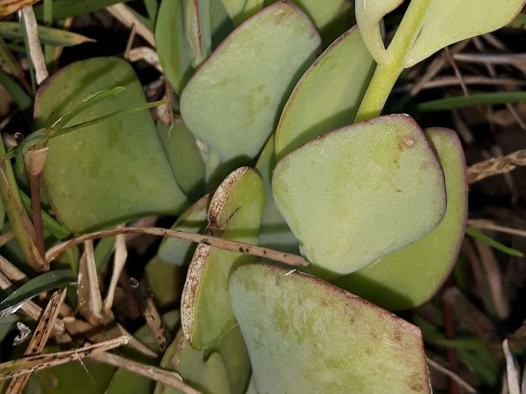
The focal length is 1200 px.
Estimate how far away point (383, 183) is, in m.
0.23
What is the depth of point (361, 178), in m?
0.23
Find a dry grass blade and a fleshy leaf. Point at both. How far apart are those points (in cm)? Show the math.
Dry grass blade: pixel (184, 237), depth ≈ 25.1 cm
Fleshy leaf: pixel (334, 364), depth ≈ 22.9 cm
Gap across the image ≈ 3.7 cm
Depth gap = 25.1 - 22.9 = 2.2 cm
Distance = √(gap across the image² + depth gap²) = √(3.7² + 2.2²) = 4.3 cm
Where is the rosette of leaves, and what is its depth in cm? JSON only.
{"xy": [286, 184], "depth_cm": 23.7}
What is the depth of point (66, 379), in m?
0.27
